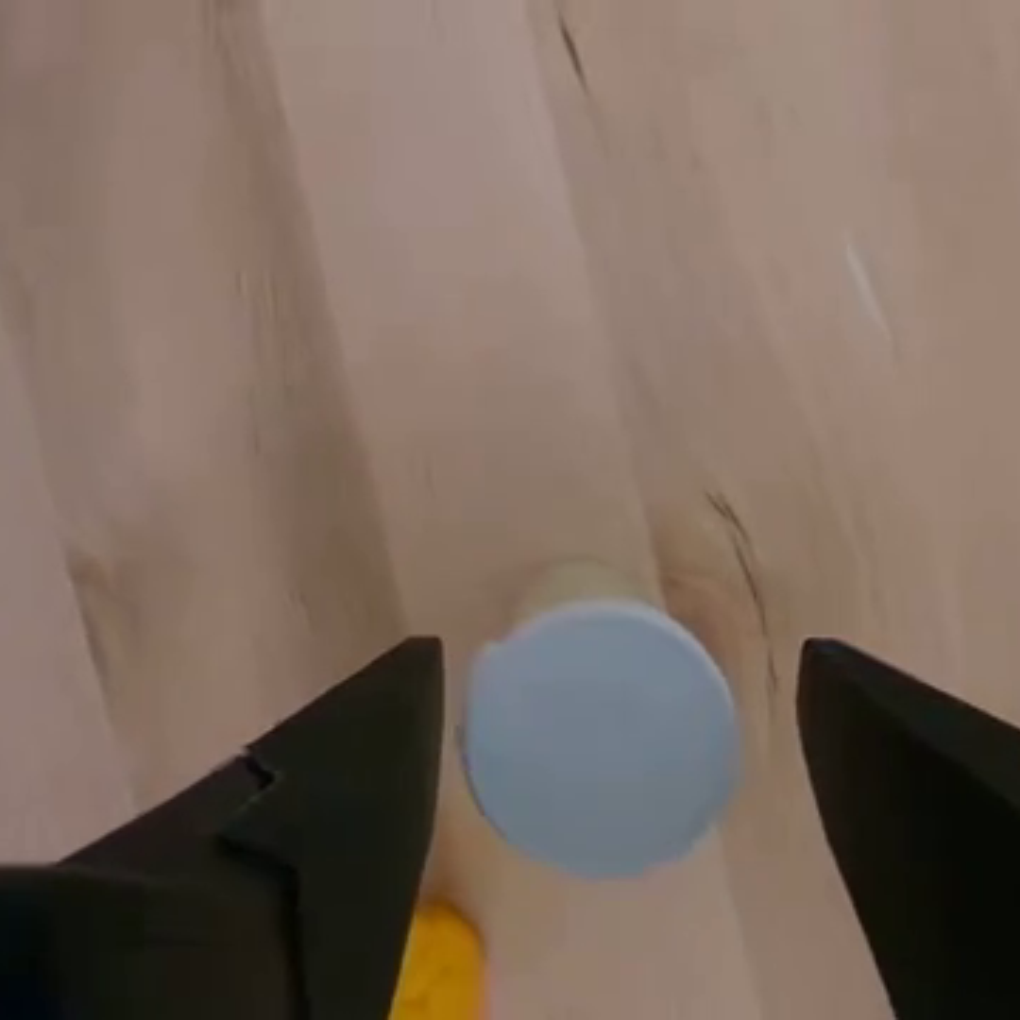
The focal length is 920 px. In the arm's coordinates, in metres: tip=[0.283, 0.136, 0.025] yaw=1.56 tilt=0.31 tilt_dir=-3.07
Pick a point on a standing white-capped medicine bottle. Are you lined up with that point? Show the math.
Standing white-capped medicine bottle: at (599, 738)
Spot straight below the gripper: (636, 673)
Error right in the picture ≈ -0.005 m
Error up in the picture ≈ 0.000 m
Picture right, in the arm's axes = (cos(yaw), sin(yaw)) = (cos(1.56), sin(1.56)) = (0.011, 1.000)
Picture up, in the arm's axes = (-sin(yaw), cos(yaw)) = (-1.000, 0.011)
Move = error right × picture right + error up × picture up = -0.005 × (0.011, 1.000) + 0.000 × (-1.000, 0.011) = (0.000, -0.005) m
Target = tip + move = (0.283, 0.136) + (0.000, -0.005) = (0.283, 0.131) m
Length of the move = √(0.000² + (-0.005)²) = 0.005 m
Lined up (within 0.02 m)? 0.005 < 0.02, so yes
